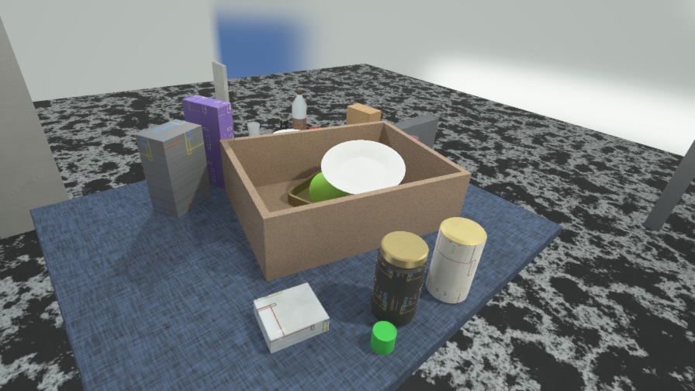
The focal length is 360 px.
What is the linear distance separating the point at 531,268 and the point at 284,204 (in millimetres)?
1847

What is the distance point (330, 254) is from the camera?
611 mm

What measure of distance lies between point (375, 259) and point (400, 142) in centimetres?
32.4

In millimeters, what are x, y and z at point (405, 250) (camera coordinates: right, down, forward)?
(74, 70, 466)

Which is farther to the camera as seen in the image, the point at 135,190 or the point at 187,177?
the point at 135,190

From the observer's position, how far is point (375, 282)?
1.634ft

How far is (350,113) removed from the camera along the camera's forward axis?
42.02 inches

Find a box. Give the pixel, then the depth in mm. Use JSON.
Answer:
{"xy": [174, 166], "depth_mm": 654}

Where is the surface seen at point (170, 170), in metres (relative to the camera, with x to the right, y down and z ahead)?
(-0.315, -0.045, 0.646)

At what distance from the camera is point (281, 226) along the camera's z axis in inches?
20.96

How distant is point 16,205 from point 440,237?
7.908 ft

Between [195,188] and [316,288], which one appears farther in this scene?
[195,188]

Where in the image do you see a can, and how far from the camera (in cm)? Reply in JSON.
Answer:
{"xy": [455, 259], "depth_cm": 51.3}

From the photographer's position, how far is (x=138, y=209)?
713 millimetres

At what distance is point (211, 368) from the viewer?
1.453 ft

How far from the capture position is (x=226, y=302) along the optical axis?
1.739ft

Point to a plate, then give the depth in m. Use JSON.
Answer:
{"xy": [362, 166], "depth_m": 0.741}

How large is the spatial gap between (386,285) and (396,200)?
0.185 metres

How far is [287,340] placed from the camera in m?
0.467

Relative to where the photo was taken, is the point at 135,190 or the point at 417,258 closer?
the point at 417,258
